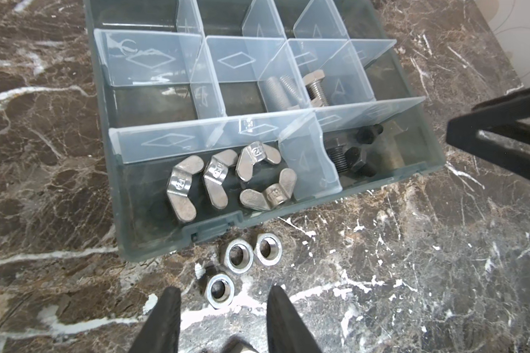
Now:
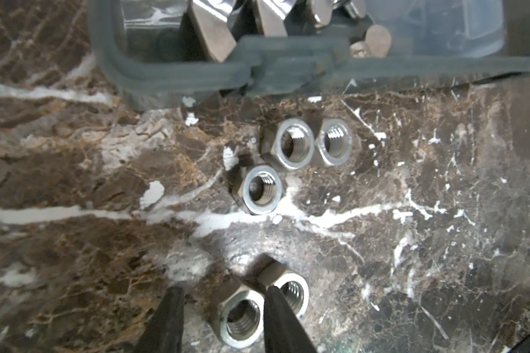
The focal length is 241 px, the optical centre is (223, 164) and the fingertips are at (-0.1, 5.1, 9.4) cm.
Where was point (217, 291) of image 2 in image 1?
out of view
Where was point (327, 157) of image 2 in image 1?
[264, 261]
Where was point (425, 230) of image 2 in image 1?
[367, 301]
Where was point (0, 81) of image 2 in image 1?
[68, 249]
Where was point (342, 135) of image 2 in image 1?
[273, 243]
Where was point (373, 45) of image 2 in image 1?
[284, 183]
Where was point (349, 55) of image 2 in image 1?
[244, 217]
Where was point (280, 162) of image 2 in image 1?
[231, 270]
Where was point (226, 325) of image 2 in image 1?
out of view
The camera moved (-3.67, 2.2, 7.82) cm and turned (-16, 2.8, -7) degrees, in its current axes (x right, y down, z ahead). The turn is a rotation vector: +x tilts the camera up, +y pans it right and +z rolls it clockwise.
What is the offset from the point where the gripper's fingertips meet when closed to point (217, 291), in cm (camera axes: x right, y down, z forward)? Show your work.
In image 1: out of view, so can't triangulate
Depth ≈ 11.2 cm
Right of the camera ≈ -0.3 cm
Down from the camera ≈ 5.5 cm
From the fingertips = (right, down, depth) − fingertips = (-0.3, 5.5, 11.2) − (-0.1, 5.1, 9.4) = (-0.2, 0.4, 1.8) cm
Would the fingertips close on that exact spot? maybe
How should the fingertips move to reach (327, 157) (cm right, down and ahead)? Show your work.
In image 1: (264, 261)
Lens distortion: small
With the camera's turn undone = (264, 261) rotated by (16, -2.8, 7) degrees = (242, 192)
Shift in x = 242 − 327 = -85 px
Pixels from centre = 242 − 223 = 19 px
Depth = (focal length × move right − pixels from centre × move ahead) / shift = (241 × (-3.67) − 19 × 7.82) / (-85) = (-884.47 − 148.58) / (-85) = -1033.05 / (-85) = 12.2 cm
Right of the camera = (x − centre x) × depth / focal length = (327 − 223) × 12.2 / 241 = 5.3 cm
Down from the camera = (y − centre y) × depth / focal length = (157 − 164) × 12.2 / 241 = -0.4 cm
From the fingertips = (right, down, depth) − fingertips = (5.3, -0.4, 12.2) − (-0.1, 5.1, 9.4) = (5.4, -5.5, 2.8) cm
Would the fingertips close on that exact spot? no
